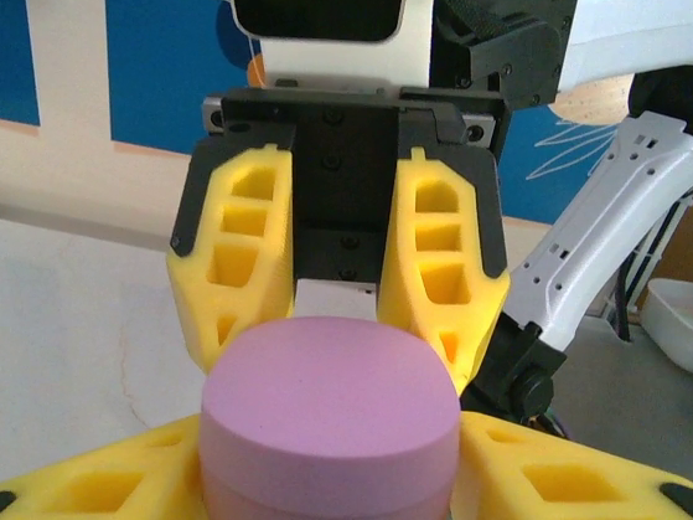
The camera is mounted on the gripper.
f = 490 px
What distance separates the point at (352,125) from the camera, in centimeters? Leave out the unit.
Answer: 14.2
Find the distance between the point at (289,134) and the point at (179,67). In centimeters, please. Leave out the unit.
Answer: 61.2
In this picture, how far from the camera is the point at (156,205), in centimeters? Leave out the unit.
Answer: 75.3
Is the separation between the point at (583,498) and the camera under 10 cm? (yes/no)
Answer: Yes.
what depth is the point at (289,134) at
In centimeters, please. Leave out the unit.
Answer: 13.3
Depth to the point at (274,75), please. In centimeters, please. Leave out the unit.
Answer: 15.4
